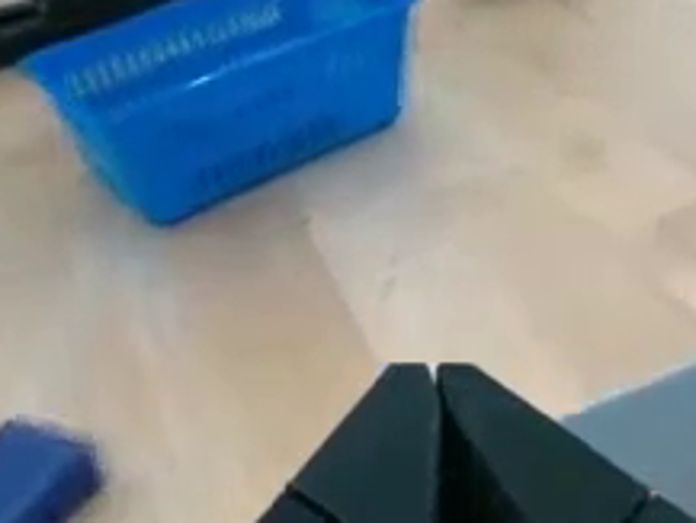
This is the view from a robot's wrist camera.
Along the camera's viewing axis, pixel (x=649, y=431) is 18.4 centimeters out.
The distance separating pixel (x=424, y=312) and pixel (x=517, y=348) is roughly 3.7 centimeters.
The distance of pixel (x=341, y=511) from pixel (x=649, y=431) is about 12.4 centimeters.
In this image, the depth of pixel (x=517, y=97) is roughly 47.3 centimeters.
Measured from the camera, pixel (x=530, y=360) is 31.6 centimeters away.
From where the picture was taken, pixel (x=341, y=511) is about 7.2 centimeters away.
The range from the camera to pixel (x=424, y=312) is 34.7 centimeters.
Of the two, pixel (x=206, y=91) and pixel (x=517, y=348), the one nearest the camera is pixel (x=517, y=348).
